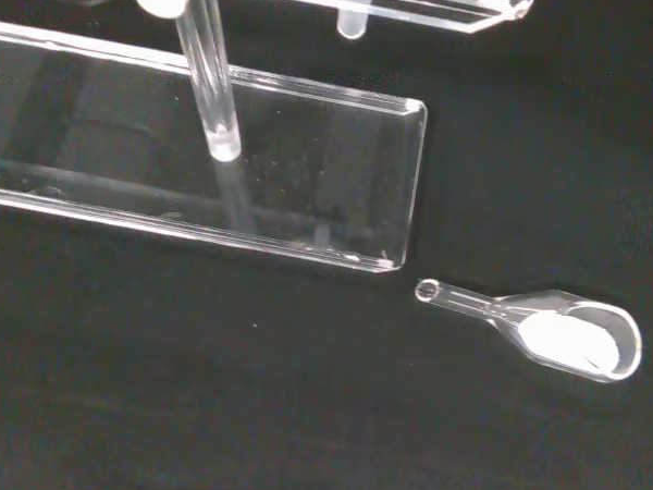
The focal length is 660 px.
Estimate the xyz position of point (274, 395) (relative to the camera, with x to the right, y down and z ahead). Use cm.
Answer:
(-2.4, 6.9, 30.5)

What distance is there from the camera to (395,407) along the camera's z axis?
30.6cm

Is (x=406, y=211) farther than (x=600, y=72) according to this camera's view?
No

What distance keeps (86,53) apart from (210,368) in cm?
18.1

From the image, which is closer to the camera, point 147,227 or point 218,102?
point 218,102

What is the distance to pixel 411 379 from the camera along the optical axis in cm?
31.1

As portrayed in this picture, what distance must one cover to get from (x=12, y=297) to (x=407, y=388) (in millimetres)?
187

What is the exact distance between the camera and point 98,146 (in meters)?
0.339

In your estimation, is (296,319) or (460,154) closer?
(296,319)

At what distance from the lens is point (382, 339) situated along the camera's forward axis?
0.316 m

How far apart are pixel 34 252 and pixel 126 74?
0.342 feet

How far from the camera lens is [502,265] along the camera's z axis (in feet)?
1.087

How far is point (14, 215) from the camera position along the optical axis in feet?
1.068

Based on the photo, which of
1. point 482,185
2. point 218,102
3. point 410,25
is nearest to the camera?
point 218,102

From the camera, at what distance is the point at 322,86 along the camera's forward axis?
0.358 meters

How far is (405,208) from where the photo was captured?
0.338 metres

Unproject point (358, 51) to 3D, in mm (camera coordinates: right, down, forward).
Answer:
(18, -107, 366)

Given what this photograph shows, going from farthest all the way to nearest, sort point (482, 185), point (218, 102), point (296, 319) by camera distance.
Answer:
point (482, 185), point (296, 319), point (218, 102)

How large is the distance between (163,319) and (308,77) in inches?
5.87

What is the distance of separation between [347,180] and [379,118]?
0.040 meters

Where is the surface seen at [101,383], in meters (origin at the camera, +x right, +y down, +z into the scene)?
(-0.101, 0.062, 0.303)

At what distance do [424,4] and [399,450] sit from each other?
205 millimetres

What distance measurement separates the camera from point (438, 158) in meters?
0.348
